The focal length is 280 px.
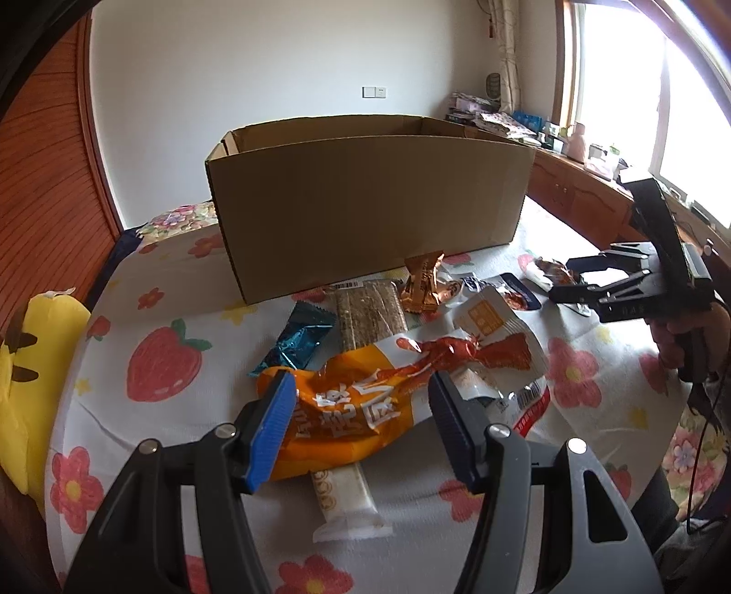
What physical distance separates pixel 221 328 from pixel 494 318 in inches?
7.82

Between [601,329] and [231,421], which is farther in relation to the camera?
[601,329]

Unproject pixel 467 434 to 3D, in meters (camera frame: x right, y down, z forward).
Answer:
(0.029, 0.037, 0.069)

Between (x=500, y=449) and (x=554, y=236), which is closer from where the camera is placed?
(x=500, y=449)

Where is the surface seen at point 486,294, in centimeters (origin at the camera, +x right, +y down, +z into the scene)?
(8.3, -0.6, 17.6)

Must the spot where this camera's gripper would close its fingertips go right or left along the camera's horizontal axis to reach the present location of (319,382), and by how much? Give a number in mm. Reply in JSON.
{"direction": "left", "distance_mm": 24}

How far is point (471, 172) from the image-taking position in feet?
0.708

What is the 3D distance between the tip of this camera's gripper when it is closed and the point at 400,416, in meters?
0.028

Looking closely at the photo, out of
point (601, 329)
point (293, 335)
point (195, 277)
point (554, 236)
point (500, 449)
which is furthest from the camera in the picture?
point (554, 236)

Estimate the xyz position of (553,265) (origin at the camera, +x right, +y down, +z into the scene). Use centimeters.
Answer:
(19.9, -3.9, 24.4)

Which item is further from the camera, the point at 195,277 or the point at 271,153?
the point at 195,277

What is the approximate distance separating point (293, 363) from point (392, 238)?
0.133m

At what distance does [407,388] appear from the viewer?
139 mm

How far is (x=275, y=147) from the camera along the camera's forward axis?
0.148 metres

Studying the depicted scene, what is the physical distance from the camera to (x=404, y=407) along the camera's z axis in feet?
0.437

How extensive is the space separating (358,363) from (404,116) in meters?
0.402

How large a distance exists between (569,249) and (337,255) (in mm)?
323

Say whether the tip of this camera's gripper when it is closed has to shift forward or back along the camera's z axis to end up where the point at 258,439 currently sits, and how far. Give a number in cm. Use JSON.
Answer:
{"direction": "back", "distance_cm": 5.8}

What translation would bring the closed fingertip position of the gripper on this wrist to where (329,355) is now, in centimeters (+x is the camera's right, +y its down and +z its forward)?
(-2.3, 0.0, 5.4)

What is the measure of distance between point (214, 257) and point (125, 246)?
78.0 centimetres

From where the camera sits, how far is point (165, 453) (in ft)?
0.199

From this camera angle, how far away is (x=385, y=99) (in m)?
1.601

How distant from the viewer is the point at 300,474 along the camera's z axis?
11.5 cm

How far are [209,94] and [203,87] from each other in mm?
72

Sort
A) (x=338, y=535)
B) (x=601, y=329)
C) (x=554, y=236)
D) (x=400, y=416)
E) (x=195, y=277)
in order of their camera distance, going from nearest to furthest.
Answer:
(x=338, y=535), (x=400, y=416), (x=601, y=329), (x=195, y=277), (x=554, y=236)

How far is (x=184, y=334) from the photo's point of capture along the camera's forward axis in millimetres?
195

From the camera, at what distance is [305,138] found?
0.346 meters
